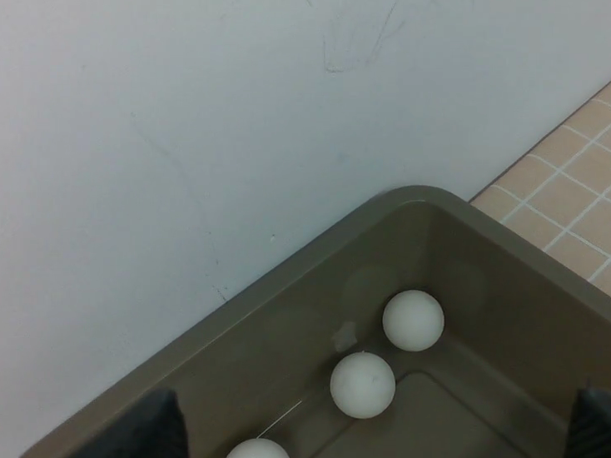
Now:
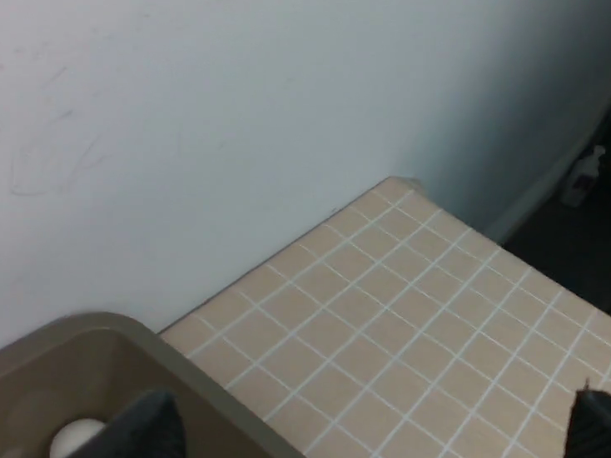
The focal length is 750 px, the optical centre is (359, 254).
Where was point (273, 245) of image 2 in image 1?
[571, 103]
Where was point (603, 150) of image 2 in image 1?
out of view
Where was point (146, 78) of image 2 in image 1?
out of view
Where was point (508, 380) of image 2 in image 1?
out of view
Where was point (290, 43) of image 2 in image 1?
out of view
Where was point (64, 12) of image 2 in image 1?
out of view
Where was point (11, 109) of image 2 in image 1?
out of view
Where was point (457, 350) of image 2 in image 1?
out of view
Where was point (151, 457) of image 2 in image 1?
on the gripper
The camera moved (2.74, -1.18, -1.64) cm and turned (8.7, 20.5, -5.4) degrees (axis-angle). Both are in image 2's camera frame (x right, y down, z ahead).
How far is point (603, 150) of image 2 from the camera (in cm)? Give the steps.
Same point in image 1: out of view, so can't triangulate
Depth by eye ~ 200.9 cm
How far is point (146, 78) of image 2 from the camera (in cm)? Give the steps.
Same point in image 1: out of view, so can't triangulate
Depth by eye ~ 38.7 cm
